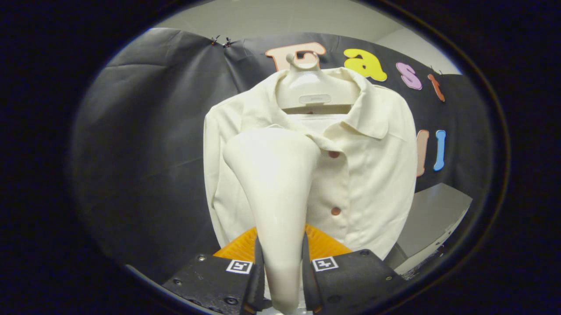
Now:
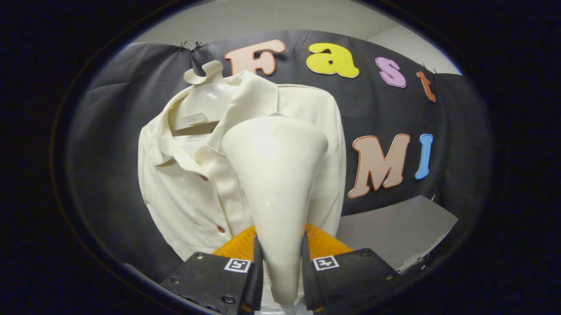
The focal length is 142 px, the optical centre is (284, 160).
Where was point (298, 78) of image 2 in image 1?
hidden
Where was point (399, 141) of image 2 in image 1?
[421, 136]
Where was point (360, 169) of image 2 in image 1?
hidden
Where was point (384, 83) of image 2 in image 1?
[405, 86]
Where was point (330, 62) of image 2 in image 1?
[364, 66]
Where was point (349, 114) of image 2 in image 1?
hidden
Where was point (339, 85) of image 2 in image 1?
hidden
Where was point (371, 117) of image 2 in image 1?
hidden
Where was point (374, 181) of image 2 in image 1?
hidden
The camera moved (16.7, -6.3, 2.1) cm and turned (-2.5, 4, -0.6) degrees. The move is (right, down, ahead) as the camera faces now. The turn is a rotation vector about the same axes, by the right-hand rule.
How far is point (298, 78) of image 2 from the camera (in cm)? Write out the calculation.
Match in image 1: hidden, so can't triangulate
Estimated depth ≈ 46.0 cm
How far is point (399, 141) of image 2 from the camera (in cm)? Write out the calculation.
Match in image 1: (421, 136)
Lens distortion: too large to triangulate
Estimated depth ≈ 50.0 cm
